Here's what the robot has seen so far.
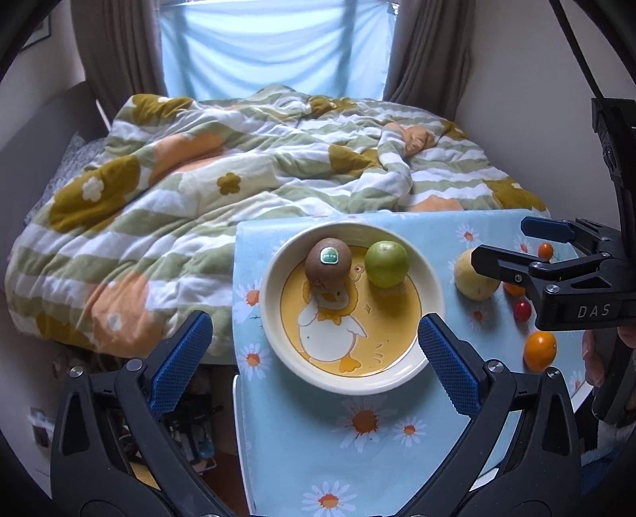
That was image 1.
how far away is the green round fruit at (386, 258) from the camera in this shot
253 millimeters
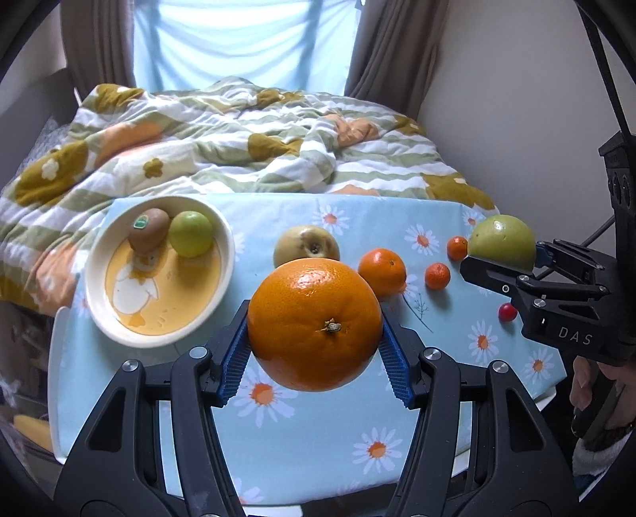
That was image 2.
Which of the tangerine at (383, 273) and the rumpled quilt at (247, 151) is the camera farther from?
the rumpled quilt
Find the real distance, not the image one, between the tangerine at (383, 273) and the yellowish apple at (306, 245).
87 millimeters
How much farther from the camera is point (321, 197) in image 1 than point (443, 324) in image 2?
349 millimeters
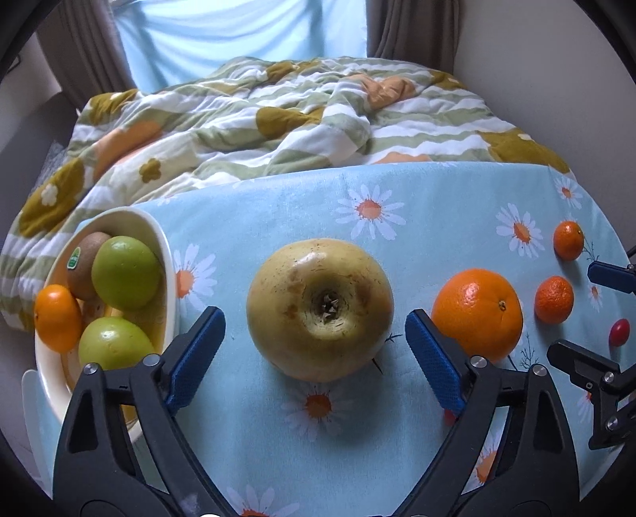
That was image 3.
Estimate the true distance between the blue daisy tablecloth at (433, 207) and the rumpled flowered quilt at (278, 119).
464 millimeters
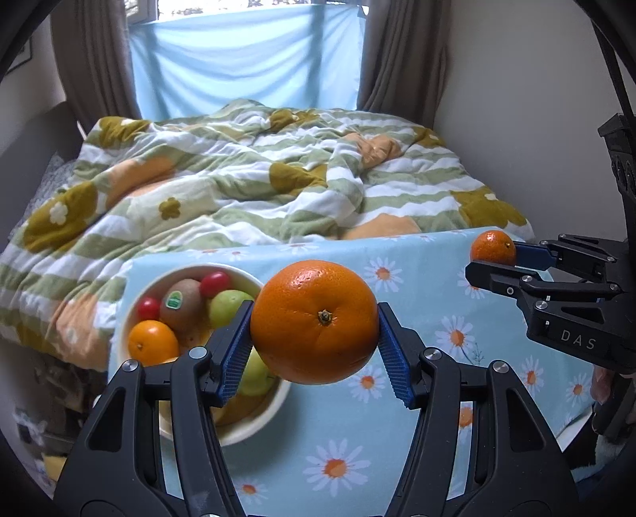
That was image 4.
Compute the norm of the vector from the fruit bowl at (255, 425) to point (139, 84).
1574 millimeters
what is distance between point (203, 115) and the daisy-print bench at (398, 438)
1340 millimeters
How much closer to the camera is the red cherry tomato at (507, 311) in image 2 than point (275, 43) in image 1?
722 millimeters
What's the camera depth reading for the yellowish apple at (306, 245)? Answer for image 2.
241 millimeters
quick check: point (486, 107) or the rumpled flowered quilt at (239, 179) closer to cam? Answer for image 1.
the rumpled flowered quilt at (239, 179)
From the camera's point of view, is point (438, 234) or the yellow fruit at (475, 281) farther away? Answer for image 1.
point (438, 234)
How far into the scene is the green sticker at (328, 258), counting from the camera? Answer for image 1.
256 millimeters
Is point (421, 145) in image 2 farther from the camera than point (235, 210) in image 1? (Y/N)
Y
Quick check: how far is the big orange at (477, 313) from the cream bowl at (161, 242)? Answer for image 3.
185 millimeters
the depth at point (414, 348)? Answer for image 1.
227 millimeters
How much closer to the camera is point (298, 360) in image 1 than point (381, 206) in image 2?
167 millimeters
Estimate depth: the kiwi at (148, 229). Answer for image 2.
240 millimeters
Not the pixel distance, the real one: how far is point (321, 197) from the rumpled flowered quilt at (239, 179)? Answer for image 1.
228 millimeters
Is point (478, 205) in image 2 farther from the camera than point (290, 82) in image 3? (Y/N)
N
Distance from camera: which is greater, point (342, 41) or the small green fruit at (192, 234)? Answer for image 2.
point (342, 41)
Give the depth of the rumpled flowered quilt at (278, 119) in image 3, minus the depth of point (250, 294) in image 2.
259 millimeters
